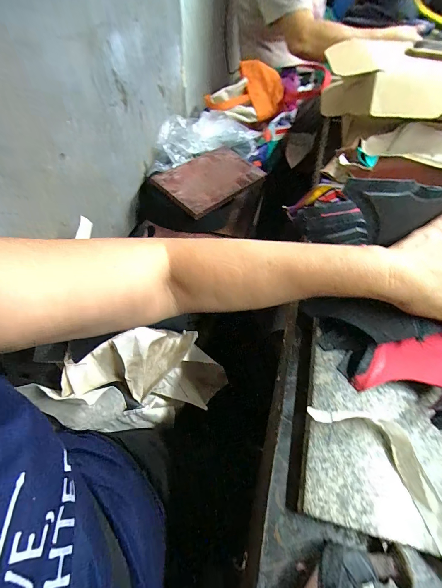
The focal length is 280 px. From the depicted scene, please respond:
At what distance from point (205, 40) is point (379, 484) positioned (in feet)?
4.160

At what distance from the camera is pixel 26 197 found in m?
0.497

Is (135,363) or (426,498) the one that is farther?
(135,363)

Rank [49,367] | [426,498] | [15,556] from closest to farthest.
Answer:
[15,556] → [426,498] → [49,367]

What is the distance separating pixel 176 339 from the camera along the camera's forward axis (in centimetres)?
57.4

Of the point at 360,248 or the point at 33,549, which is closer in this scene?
the point at 33,549

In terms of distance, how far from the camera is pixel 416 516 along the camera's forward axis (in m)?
0.246

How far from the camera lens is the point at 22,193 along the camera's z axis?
0.490 meters

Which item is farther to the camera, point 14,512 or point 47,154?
point 47,154

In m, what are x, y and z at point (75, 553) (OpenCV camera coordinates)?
(-0.115, 0.205, 0.223)

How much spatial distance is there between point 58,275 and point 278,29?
42.29 inches

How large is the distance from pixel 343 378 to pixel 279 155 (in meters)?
0.878

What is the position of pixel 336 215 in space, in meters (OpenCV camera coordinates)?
(0.149, -0.101, 0.366)

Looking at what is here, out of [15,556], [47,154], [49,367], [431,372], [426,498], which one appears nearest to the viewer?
[15,556]

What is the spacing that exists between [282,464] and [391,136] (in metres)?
0.629

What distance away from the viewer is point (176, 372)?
1.838 ft

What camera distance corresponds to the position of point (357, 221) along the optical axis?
0.361 metres

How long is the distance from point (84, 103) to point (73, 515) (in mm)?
822

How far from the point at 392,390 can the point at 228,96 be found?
1.000 metres

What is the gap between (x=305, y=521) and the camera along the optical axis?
25.6 cm

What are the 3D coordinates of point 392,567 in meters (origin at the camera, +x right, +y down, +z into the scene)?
(0.135, 0.216, 0.223)

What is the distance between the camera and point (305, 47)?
2.525 feet

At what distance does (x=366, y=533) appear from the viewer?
239mm
